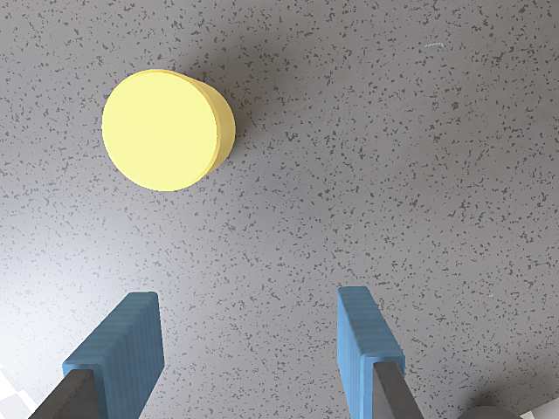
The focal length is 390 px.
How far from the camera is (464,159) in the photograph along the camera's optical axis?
0.448ft

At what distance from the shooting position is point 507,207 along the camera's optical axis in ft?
0.460

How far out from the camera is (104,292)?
0.152m

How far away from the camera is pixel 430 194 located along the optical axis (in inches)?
5.51

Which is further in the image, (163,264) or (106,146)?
(163,264)

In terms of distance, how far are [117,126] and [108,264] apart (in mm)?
65

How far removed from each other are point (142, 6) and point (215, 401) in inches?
5.96

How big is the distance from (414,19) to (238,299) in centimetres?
11.6

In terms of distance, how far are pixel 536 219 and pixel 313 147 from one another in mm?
85

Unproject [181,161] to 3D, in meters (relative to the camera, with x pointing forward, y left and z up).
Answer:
(0.108, 0.027, 0.013)

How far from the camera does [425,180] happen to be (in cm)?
13.9

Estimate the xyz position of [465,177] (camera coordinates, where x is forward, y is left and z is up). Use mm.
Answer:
(138, -65, 11)

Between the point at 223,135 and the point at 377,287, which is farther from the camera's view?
the point at 377,287

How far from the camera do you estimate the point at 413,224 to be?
14.3 centimetres

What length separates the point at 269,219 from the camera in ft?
0.471

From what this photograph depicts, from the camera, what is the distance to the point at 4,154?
0.461 ft
